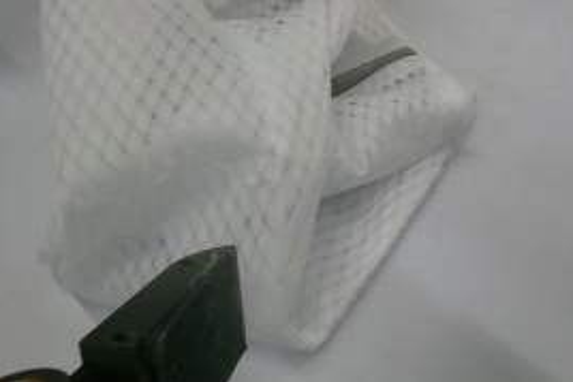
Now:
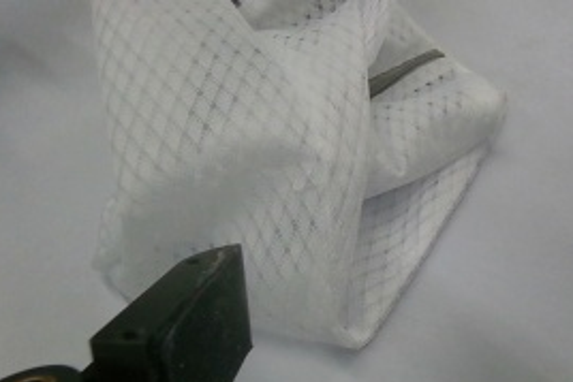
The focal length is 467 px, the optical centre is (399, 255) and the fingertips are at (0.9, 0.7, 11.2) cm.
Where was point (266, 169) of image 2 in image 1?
[217, 163]
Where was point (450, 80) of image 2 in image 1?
[419, 77]
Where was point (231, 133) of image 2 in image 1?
[181, 124]
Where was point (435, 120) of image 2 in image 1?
[399, 118]
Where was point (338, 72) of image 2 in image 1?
[299, 64]
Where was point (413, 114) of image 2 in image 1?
[378, 111]
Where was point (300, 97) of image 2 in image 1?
[256, 89]
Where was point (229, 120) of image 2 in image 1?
[179, 110]
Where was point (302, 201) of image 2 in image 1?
[254, 197]
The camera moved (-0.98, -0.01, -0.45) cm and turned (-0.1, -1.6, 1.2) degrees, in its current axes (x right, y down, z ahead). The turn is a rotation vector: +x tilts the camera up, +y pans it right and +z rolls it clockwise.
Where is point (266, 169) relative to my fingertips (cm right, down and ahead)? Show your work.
Same point in image 1: (217, 163)
Lens distortion: small
Corrected for the turn = (217, 163) rotated by (0.1, 1.6, -1.2) degrees = (230, 167)
Parallax in x = 230 − 266 = -36 px
Pixels from centre = 230 − 399 = -169 px
Depth = (focal length × move right − pixels from centre × move ahead) ÷ parallax = (467 × (-0.98) − (-169) × (-0.45)) ÷ (-36) = (-457.66 − 76.05) ÷ (-36) = -533.71 ÷ (-36) = 14.8 cm
Right of the camera = (x − centre x) × depth ÷ focal length = (266 − 399) × 14.8 ÷ 467 = -4.2 cm
Down from the camera = (y − centre y) × depth ÷ focal length = (169 − 255) × 14.8 ÷ 467 = -2.7 cm
From the fingertips = (right, down, depth) − fingertips = (-4.2, -2.7, 14.8) − (0.9, 0.7, 11.2) = (-5.1, -3.4, 3.6) cm
Would closing now pinch that exact spot? no
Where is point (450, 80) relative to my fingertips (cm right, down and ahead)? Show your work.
Same point in image 1: (419, 77)
Lens distortion: small
Corrected for the turn = (419, 77) rotated by (0.1, 1.6, -1.2) degrees = (428, 75)
Parallax in x = 428 − 450 = -22 px
Pixels from centre = 428 − 399 = 29 px
Depth = (focal length × move right − pixels from centre × move ahead) ÷ parallax = (467 × (-0.98) − 29 × (-0.45)) ÷ (-22) = (-457.66 − (-13.05)) ÷ (-22) = -444.61 ÷ (-22) = 20.2 cm
Right of the camera = (x − centre x) × depth ÷ focal length = (450 − 399) × 20.2 ÷ 467 = 2.2 cm
Down from the camera = (y − centre y) × depth ÷ focal length = (80 − 255) × 20.2 ÷ 467 = -7.6 cm
From the fingertips = (right, down, depth) − fingertips = (2.2, -7.6, 20.2) − (0.9, 0.7, 11.2) = (1.3, -8.3, 9.0) cm
Would closing now pinch that exact spot? no
